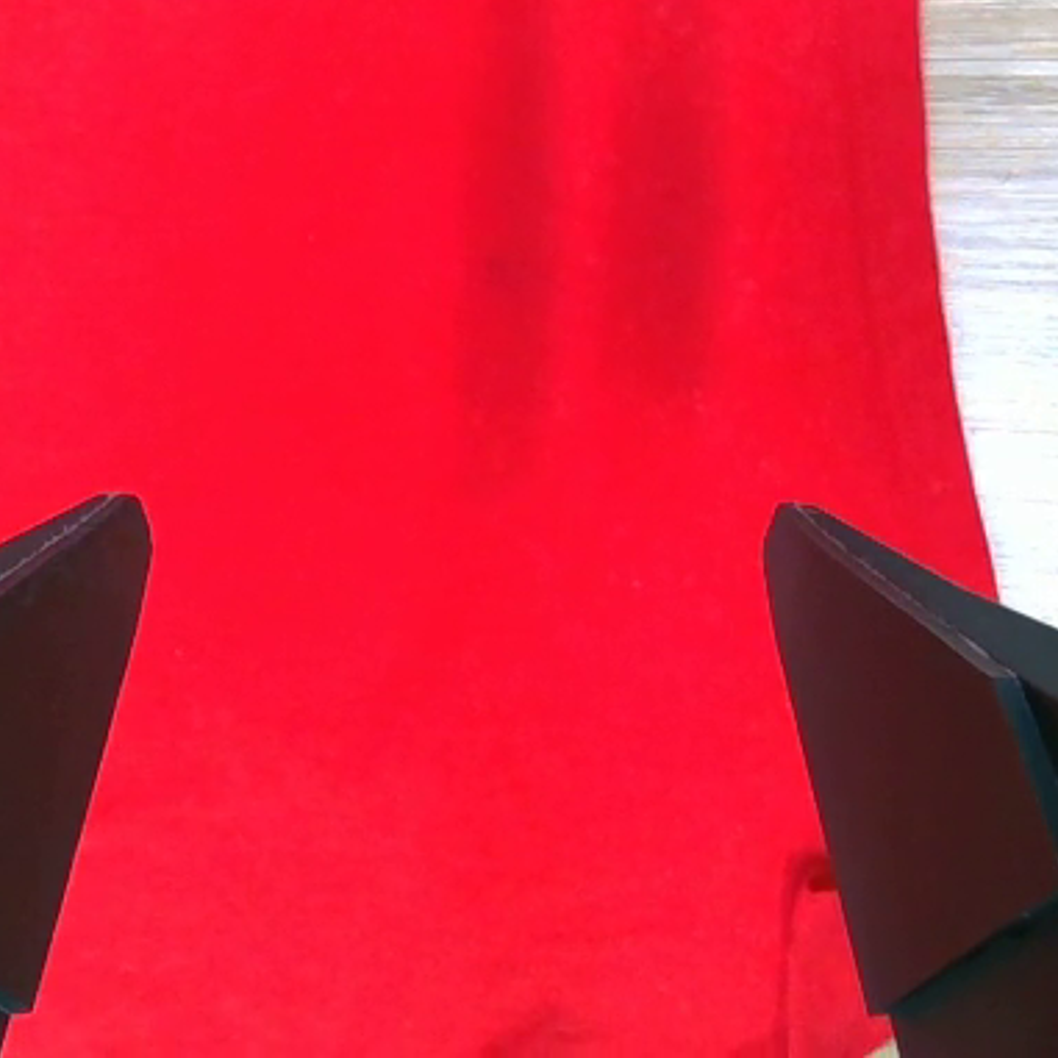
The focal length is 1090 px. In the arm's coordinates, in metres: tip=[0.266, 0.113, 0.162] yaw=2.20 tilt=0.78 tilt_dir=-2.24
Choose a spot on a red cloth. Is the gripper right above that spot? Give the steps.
Red cloth: pixel (362, 143)
Where the gripper would land: (597, 389)
Offset right in the picture ~ -0.064 m
Offset up in the picture ~ 0.065 m
Picture right, in the arm's axes = (cos(yaw), sin(yaw)) = (cos(2.20), sin(2.20)) = (-0.589, 0.808)
Picture up, in the arm's axes = (-sin(yaw), cos(yaw)) = (-0.808, -0.589)
Move = offset right * picture right + offset up * picture up = -0.064 * (-0.589, 0.808) + 0.065 * (-0.808, -0.589) = (-0.015, -0.090) m
Goal = tip + move = (0.266, 0.113) + (-0.015, -0.090) = (0.251, 0.023) m
Distance to move = sqrt((-0.015)**2 + (-0.090)**2) = 0.091 m
Lined up (within 0.02 m)? 0.091 >= 0.02, so no
